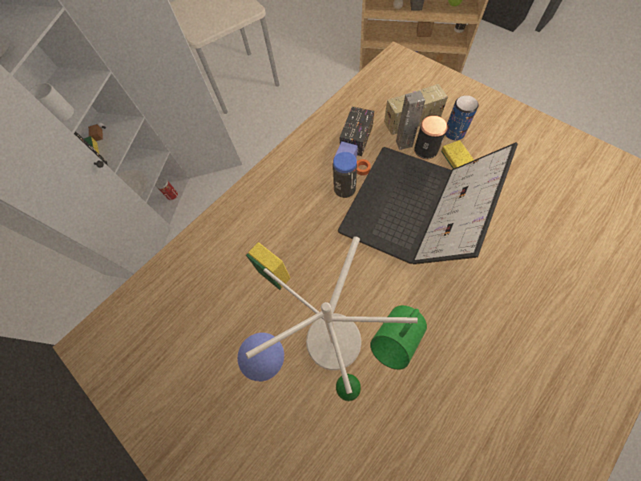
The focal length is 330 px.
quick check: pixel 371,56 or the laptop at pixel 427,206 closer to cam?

laptop at pixel 427,206

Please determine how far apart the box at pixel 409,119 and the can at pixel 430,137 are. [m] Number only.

0.077

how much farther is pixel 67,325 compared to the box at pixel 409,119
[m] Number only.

0.633

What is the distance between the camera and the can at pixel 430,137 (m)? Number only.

0.930

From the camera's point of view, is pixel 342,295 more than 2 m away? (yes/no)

No.

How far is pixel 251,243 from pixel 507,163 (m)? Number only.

0.686

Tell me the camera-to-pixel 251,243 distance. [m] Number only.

0.941

